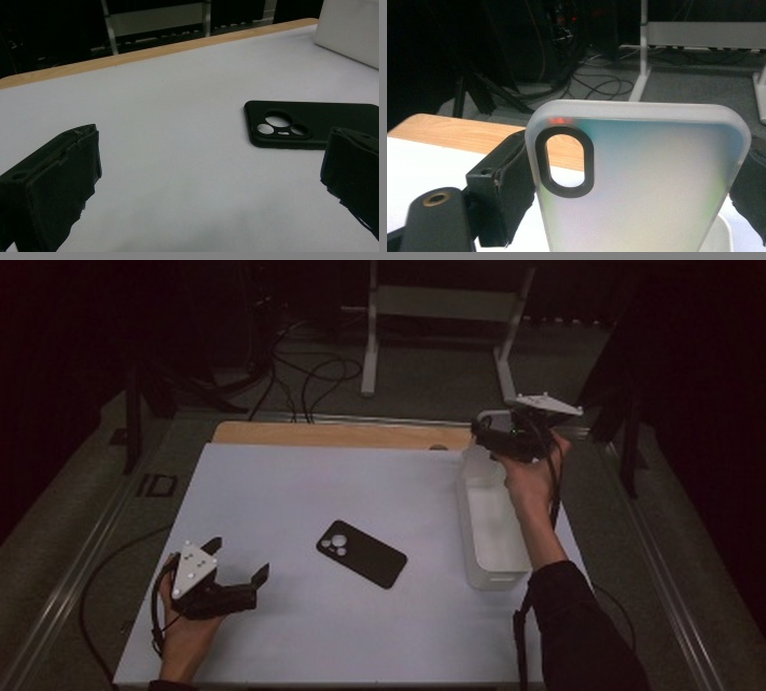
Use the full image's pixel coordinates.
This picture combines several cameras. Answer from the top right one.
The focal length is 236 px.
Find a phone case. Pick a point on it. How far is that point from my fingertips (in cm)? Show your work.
Where the fingertips would meet: at (623, 143), depth ≈ 11.2 cm
Phone case: at (636, 183), depth ≈ 7.7 cm
Ahead = object depth - fingertip depth = 7.7 - 11.2 = -3.5 cm
Right of the fingertips ≈ 0.1 cm
Down from the fingertips ≈ 1.1 cm
Distance = √(ahead² + right² + down²) = √((-3.5)² + 0.1² + 1.1²) = 3.7 cm
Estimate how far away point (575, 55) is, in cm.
185.3
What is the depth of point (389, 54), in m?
1.07
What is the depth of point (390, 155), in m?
0.44
